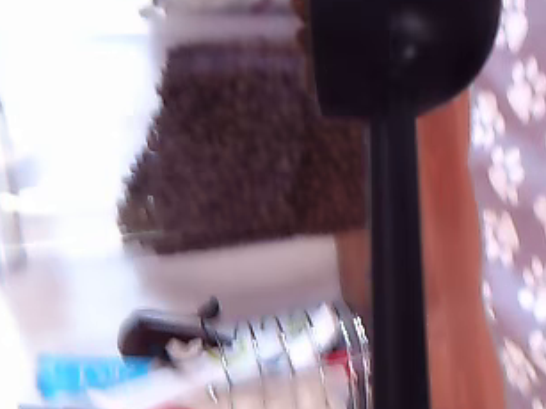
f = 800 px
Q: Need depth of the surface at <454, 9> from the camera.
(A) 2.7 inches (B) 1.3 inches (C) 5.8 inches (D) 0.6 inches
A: (C) 5.8 inches
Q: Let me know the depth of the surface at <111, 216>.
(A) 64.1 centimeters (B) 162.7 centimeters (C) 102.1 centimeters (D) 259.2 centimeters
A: (A) 64.1 centimeters
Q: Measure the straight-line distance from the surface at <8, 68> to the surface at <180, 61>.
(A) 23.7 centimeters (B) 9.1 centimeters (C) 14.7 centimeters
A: (C) 14.7 centimeters
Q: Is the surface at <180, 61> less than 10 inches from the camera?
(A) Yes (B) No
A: (B) No
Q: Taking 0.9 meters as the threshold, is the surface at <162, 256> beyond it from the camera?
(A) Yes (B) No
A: (B) No
